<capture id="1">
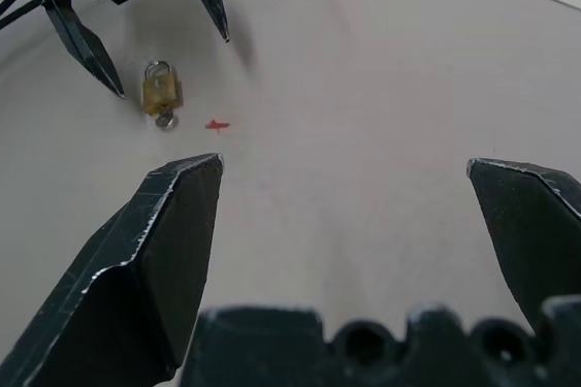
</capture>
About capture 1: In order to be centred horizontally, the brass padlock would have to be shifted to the right.
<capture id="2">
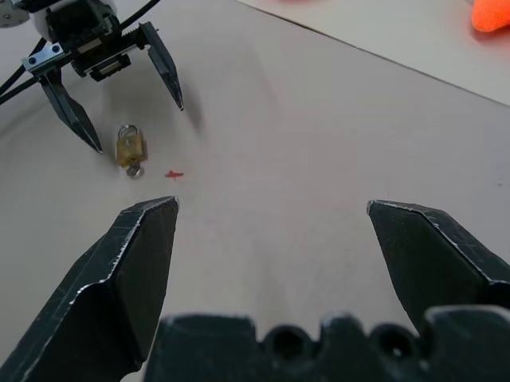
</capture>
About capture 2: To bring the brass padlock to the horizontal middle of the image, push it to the right.
